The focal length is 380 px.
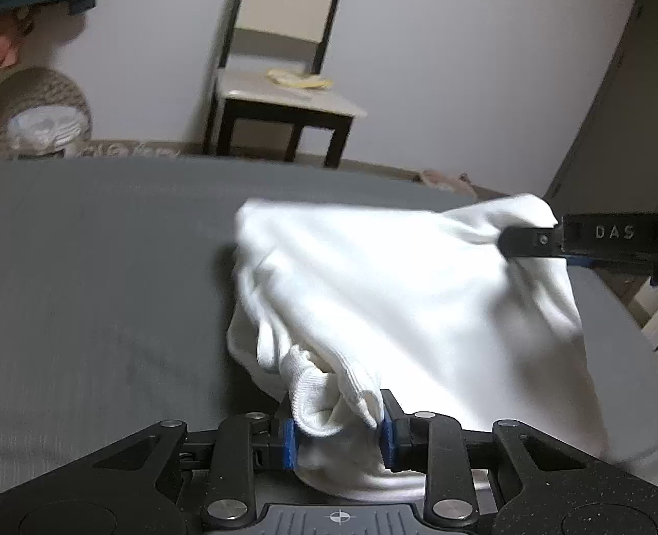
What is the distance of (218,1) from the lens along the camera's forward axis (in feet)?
3.712

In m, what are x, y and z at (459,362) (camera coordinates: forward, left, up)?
(0.179, -0.064, -0.046)

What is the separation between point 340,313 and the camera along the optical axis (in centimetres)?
15.7

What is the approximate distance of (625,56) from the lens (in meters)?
1.595

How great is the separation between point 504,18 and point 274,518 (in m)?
2.091

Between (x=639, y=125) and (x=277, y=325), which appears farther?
(x=639, y=125)

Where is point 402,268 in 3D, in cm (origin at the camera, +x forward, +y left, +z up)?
(19.9, -3.8, 0.0)

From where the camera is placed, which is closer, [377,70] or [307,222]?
[307,222]

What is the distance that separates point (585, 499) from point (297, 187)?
372mm

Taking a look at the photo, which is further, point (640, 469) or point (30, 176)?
point (30, 176)

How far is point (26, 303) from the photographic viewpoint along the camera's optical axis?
7.16 inches

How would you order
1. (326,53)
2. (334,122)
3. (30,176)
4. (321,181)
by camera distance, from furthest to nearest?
1. (326,53)
2. (334,122)
3. (321,181)
4. (30,176)

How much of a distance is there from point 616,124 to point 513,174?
79.6 centimetres

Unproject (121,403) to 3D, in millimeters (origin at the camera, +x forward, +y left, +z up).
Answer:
(159, 102, -63)

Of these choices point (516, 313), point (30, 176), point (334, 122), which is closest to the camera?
point (516, 313)

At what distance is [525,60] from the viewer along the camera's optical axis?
5.425 ft

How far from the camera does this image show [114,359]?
0.582 feet

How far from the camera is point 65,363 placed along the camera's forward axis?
0.537 feet

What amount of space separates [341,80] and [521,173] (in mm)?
1382

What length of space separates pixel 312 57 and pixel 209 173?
4.060 feet

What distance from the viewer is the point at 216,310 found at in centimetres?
22.8

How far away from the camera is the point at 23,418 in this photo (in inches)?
5.14

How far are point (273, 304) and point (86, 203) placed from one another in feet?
0.734
